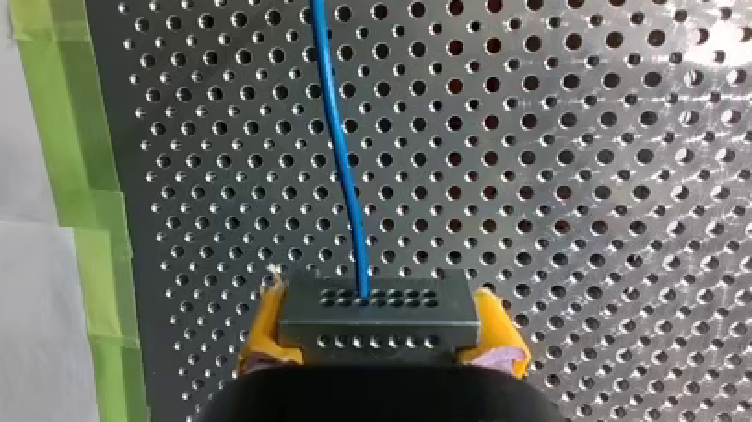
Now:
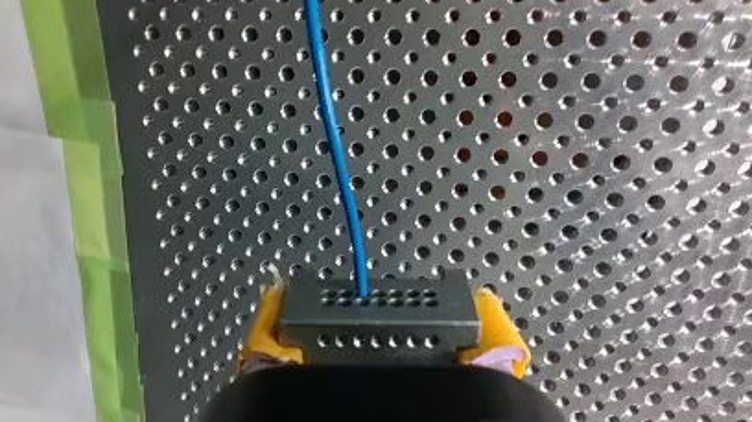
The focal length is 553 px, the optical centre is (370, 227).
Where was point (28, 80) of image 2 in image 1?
[40, 173]
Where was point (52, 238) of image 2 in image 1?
[63, 320]
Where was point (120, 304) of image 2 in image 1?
[131, 380]
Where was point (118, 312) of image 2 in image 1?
[130, 388]
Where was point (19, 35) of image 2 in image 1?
[30, 133]
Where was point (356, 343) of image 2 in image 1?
moved
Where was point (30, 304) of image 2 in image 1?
[41, 384]
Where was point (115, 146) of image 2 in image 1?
[125, 231]
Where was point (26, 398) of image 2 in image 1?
out of view
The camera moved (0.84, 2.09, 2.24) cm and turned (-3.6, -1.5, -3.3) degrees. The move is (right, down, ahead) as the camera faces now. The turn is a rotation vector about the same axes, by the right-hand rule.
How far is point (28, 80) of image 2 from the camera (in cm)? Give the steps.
Same point in image 1: (40, 173)
Lens distortion: small
With the camera's turn undone = (40, 173) rotated by (3.6, 1.5, 3.3) degrees = (61, 120)
Shift in y = 120 - 80 = 40 px
Pixels from centre = 120 - 227 = -107 px
Depth = (focal length · move down - pixels from centre · move ahead) / shift = (553 · 2.09 - (-107) · 2.24) / 40 = (1155.77 - (-239.68)) / 40 = 1395.45 / 40 = 34.9 cm
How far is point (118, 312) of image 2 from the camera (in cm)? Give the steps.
Same point in image 1: (130, 388)
Lens distortion: small
With the camera's turn undone = (130, 388) rotated by (3.6, 1.5, 3.3) degrees = (143, 336)
Shift in x = 143 - 118 = 25 px
Pixels from centre = 143 - 370 = -227 px
Depth = (focal length · move right - pixels from centre · move ahead) / shift = (553 · 0.84 - (-227) · 2.24) / 25 = (464.52 - (-508.48)) / 25 = 973 / 25 = 38.9 cm
